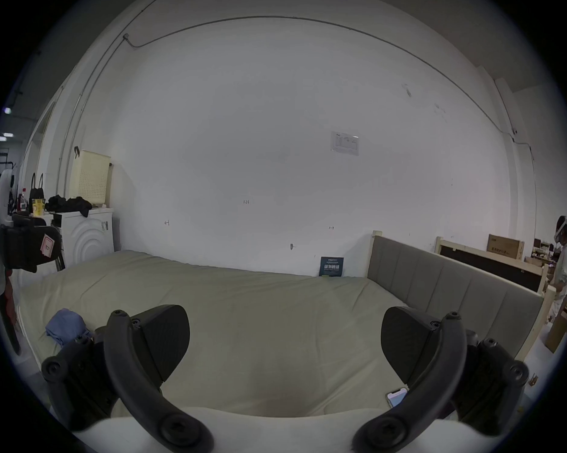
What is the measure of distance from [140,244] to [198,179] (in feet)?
2.66

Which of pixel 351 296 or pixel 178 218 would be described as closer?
pixel 351 296

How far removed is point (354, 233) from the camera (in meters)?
1.20

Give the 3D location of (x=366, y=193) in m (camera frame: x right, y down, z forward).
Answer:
(0.619, -0.248, 1.171)

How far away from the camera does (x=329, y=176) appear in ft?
3.78

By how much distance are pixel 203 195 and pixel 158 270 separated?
606 mm

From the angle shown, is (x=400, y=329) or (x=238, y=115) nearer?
(x=400, y=329)

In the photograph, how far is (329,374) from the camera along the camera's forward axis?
1.157 ft

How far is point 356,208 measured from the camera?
1181 mm

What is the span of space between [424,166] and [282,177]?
1.32m

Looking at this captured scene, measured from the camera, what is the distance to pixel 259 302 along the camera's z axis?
73.7 cm

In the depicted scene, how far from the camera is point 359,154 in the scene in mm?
1139

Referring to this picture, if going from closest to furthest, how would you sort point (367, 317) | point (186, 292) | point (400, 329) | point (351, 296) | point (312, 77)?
1. point (400, 329)
2. point (367, 317)
3. point (186, 292)
4. point (351, 296)
5. point (312, 77)

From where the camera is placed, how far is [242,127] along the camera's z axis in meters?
1.10

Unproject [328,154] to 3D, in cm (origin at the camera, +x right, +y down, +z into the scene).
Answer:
(32.1, -51.8, 113.4)

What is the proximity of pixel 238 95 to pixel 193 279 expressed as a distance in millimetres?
1345

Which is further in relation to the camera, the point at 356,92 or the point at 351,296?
the point at 356,92

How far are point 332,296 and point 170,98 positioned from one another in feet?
6.54

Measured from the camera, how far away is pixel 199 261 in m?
1.19

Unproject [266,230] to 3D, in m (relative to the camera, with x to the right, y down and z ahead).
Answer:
(-0.118, 0.029, 1.182)

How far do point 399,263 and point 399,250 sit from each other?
7.6 centimetres

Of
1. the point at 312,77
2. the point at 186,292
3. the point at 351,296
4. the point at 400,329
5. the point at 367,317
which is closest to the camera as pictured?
the point at 400,329

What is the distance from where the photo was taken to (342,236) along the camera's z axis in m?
1.20
